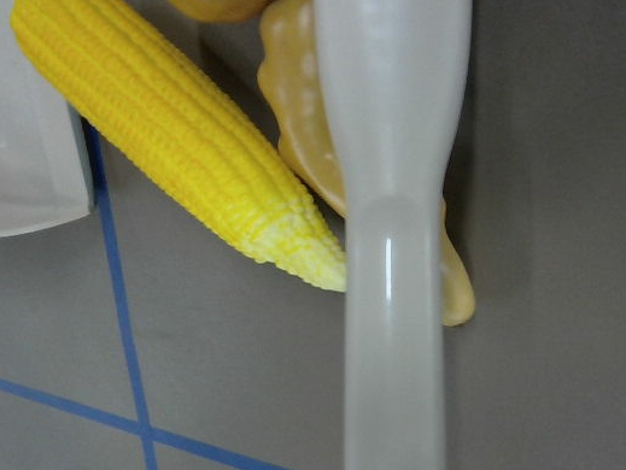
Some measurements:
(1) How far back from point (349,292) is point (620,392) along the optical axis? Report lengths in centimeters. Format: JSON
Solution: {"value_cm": 4.6}
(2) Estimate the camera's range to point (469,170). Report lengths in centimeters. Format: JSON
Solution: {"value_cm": 20.3}
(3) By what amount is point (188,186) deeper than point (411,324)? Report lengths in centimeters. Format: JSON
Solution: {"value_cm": 8.0}
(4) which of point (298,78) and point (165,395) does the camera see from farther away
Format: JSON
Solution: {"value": "point (165,395)"}
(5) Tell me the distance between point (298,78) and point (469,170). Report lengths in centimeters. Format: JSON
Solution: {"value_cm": 7.0}
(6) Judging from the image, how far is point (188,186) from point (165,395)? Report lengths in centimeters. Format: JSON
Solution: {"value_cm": 16.2}
